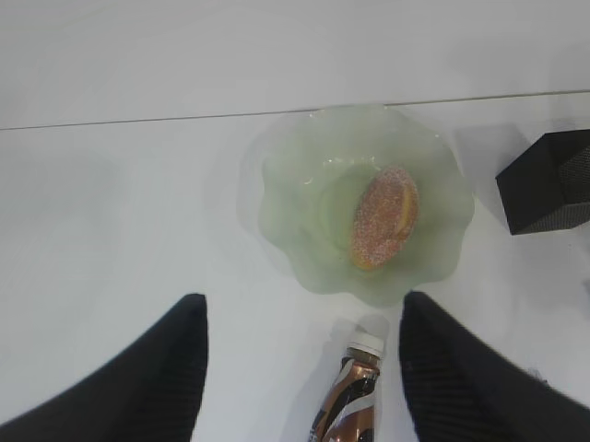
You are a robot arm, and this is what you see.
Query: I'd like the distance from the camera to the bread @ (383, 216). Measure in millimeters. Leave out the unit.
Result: 447
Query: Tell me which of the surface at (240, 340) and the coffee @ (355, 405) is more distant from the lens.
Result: surface at (240, 340)
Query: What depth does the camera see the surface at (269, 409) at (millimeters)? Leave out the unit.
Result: 449
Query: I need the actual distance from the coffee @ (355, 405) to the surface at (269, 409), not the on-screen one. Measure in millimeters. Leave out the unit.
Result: 93
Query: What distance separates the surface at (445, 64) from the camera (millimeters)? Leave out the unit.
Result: 580
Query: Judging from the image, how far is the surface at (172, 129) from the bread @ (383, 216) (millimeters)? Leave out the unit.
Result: 274
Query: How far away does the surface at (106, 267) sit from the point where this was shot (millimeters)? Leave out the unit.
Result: 491
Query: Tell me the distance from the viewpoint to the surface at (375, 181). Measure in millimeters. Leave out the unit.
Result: 464
